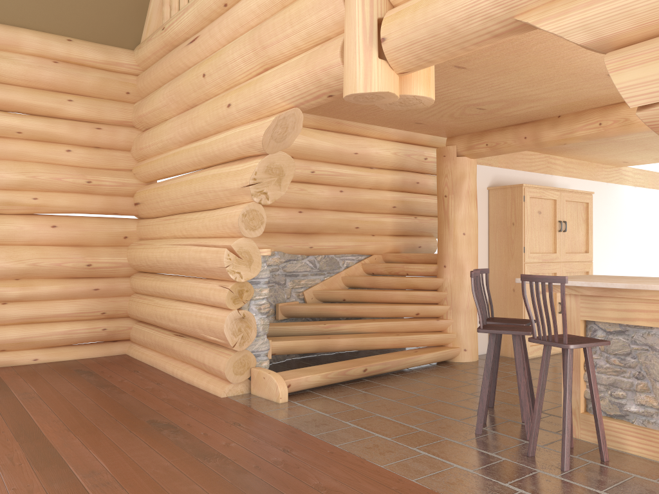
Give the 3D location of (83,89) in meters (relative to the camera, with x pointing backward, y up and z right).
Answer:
(-7.83, 2.16, -3.37)

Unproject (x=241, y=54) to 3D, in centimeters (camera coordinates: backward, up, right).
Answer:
(-557, 187, -86)

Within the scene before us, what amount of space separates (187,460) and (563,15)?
3653mm

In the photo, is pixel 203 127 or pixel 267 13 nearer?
pixel 267 13

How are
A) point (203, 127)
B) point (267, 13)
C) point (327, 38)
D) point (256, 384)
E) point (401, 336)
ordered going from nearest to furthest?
point (327, 38), point (267, 13), point (256, 384), point (203, 127), point (401, 336)

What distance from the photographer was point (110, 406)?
544 cm

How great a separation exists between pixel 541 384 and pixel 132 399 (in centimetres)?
387

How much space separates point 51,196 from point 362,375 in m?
4.78

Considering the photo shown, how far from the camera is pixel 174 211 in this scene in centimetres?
732

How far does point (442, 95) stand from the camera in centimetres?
569

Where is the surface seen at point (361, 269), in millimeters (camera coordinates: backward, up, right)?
(-8511, -341, 475)

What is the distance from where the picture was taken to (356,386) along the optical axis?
20.6 feet

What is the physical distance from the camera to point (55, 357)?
765 centimetres

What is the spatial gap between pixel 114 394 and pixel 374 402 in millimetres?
2688

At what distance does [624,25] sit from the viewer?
2.65m

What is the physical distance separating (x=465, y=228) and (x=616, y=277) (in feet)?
9.42

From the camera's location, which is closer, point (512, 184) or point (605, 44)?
point (605, 44)

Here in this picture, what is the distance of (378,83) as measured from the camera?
3.96 m

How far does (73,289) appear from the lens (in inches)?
306

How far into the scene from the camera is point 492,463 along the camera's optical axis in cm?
400

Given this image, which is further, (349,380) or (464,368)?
(464,368)

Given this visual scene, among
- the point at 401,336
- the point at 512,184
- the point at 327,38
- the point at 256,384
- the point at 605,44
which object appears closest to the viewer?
the point at 605,44

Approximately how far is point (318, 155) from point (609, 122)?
3.64 meters
